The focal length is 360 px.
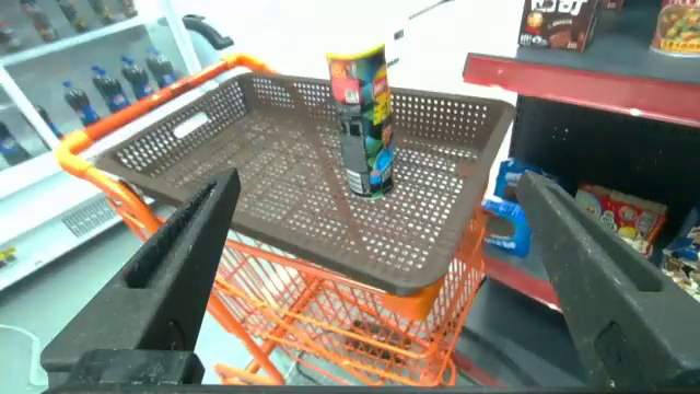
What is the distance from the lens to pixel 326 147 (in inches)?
23.71

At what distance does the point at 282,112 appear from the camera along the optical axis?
680mm

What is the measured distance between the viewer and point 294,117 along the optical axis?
667 mm

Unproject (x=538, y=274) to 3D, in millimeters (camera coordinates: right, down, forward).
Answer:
(369, 141, 692)

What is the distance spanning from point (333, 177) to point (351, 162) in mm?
85

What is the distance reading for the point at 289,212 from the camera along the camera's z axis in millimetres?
497

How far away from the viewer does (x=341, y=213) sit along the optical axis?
487 mm

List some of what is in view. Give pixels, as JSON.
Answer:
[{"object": "chips can", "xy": [361, 120]}, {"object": "cart basket", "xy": [439, 257]}]

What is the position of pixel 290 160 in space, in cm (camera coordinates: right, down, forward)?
(-9.6, -6.8, 58.5)

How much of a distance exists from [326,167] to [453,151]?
7.90 inches

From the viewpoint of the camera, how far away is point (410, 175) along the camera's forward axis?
0.529 m

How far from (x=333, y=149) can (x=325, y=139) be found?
0.035m

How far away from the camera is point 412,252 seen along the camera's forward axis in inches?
16.83

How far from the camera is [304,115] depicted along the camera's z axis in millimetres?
662

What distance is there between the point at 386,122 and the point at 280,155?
22.6 cm
